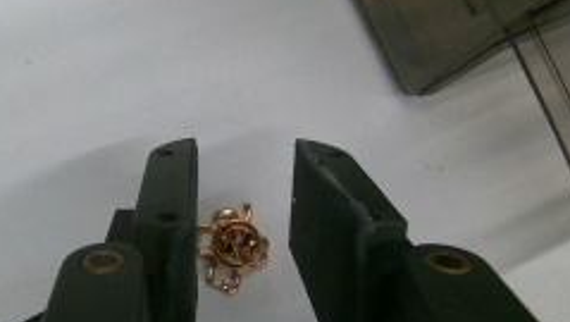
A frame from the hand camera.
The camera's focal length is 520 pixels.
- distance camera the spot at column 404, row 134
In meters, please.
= 0.144
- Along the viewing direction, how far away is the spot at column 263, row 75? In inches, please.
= 5.4
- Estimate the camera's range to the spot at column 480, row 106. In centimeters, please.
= 15.2
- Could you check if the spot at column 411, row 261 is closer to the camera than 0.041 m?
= No
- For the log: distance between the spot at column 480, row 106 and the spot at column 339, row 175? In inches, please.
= 3.1
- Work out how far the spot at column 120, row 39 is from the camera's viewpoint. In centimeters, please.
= 12.9
